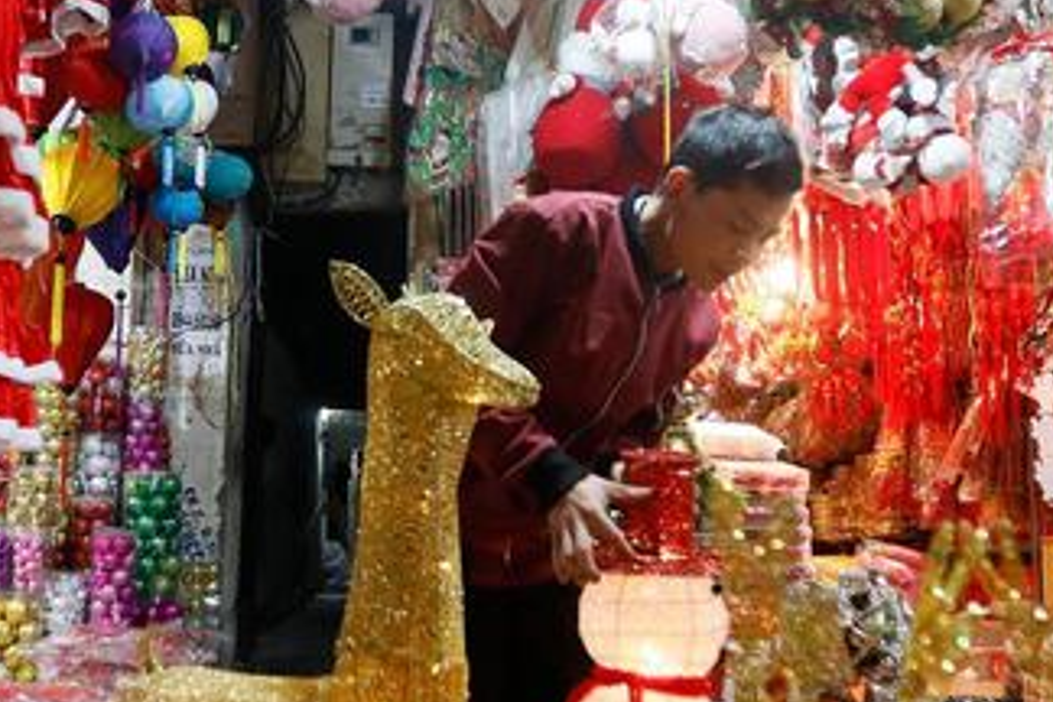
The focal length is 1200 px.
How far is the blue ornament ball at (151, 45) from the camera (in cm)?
316.4
